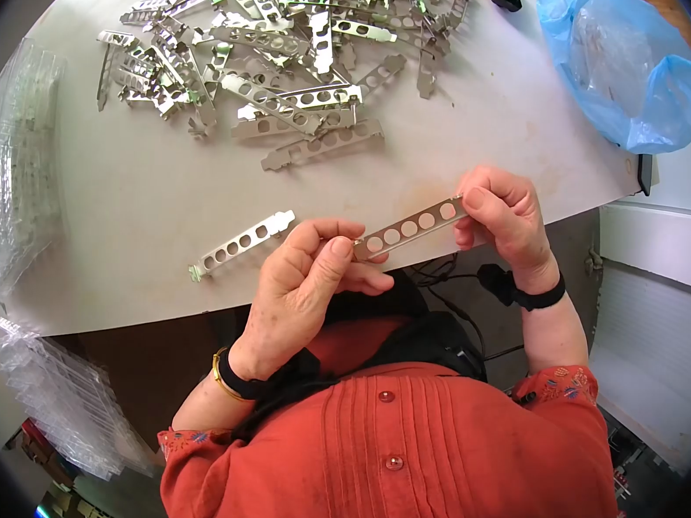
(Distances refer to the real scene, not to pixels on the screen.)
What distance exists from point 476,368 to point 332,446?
0.756ft

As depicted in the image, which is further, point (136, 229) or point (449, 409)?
point (136, 229)

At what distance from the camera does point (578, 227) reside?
1.05 metres

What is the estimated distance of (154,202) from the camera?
0.24 meters

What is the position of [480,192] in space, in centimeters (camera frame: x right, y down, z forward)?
(10.3, -4.9, 18.2)

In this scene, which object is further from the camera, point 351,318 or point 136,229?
point 351,318

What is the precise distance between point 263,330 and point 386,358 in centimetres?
17.9

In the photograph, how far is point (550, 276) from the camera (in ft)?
0.72

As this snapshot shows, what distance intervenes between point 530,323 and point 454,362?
0.354 ft

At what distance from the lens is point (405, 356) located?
0.32m

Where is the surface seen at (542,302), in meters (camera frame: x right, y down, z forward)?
(0.217, 0.052, 0.236)

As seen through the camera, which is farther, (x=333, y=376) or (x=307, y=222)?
(x=333, y=376)

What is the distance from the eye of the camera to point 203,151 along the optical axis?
0.754 ft

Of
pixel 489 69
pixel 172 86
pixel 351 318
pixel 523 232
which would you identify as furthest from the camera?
pixel 351 318

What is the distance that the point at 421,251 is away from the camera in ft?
0.87

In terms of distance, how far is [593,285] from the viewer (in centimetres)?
108.9

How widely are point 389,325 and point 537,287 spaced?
21.1 cm

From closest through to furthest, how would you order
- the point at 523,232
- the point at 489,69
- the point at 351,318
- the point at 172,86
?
the point at 523,232 → the point at 172,86 → the point at 489,69 → the point at 351,318

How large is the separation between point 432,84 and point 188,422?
1.519 ft

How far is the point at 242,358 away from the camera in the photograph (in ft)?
0.69

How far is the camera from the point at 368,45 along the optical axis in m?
0.21

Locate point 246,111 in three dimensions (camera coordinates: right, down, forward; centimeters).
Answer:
(-9.6, -14.0, 21.7)

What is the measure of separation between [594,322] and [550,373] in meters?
1.65
